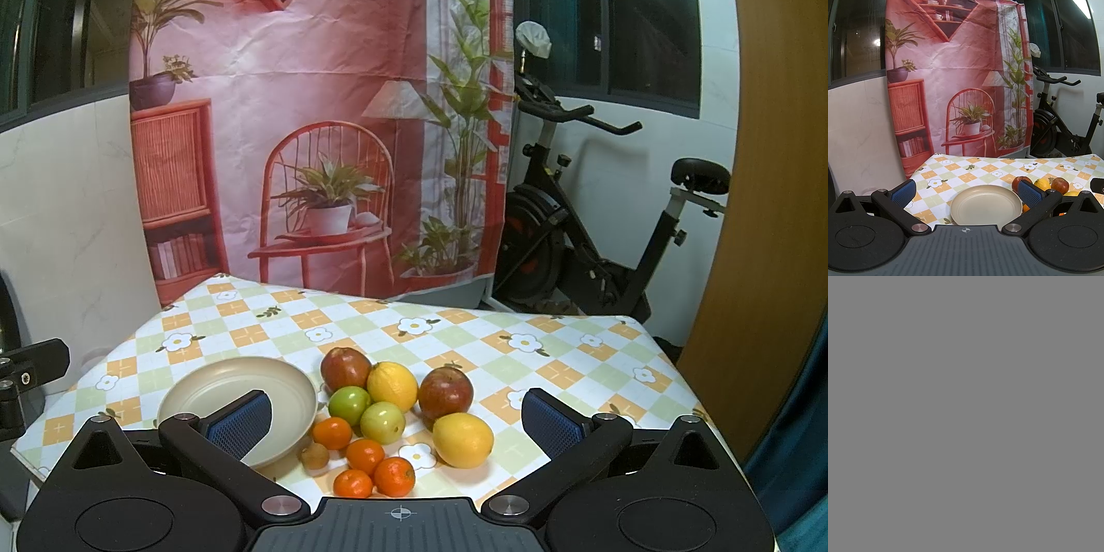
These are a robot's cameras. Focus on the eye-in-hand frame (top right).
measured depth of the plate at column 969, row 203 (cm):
43.9
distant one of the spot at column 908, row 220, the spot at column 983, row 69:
spot at column 983, row 69
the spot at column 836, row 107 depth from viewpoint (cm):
85.7
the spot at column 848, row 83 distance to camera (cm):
87.7
